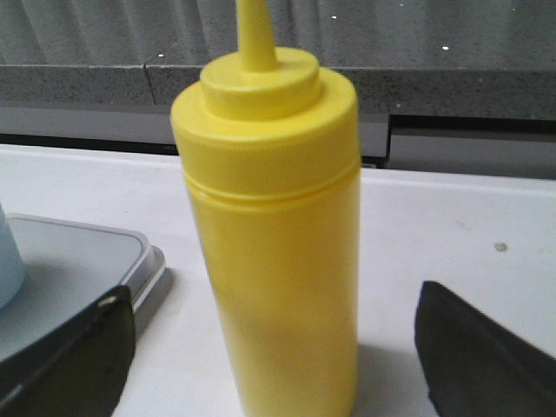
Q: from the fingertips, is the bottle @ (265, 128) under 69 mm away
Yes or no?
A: yes
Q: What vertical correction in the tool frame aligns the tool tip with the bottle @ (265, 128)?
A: up: 48 mm
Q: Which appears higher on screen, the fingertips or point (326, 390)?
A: the fingertips
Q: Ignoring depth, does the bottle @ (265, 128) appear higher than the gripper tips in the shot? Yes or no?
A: yes
